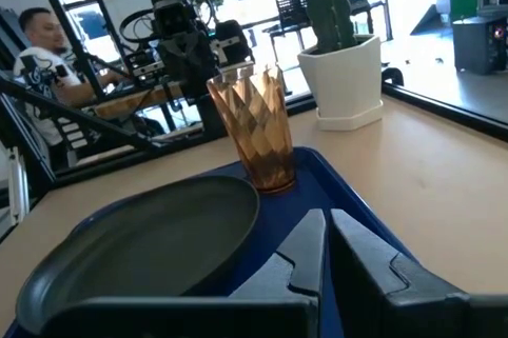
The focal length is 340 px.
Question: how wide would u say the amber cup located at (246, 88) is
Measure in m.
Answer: 0.078 m.

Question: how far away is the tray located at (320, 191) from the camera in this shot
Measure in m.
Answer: 0.451 m.

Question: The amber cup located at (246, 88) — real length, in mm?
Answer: 163 mm.

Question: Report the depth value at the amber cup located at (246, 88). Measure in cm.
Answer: 41.7 cm.

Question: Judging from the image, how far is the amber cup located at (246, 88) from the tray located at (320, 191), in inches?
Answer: 6.3 in.

